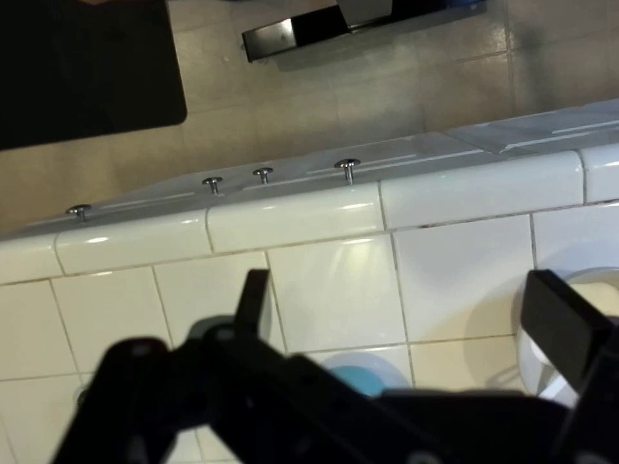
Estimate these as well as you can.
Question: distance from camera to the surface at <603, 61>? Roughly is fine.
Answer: Close to 1.2 m.

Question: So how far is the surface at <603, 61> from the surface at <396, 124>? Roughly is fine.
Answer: About 0.5 m apart.

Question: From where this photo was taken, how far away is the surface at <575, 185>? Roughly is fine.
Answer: The depth is 0.4 m.

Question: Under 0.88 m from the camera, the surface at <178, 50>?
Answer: No

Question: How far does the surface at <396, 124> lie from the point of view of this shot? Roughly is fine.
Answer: Roughly 1.3 m.

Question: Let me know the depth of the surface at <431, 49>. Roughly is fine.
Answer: Somewhere near 1.2 m.

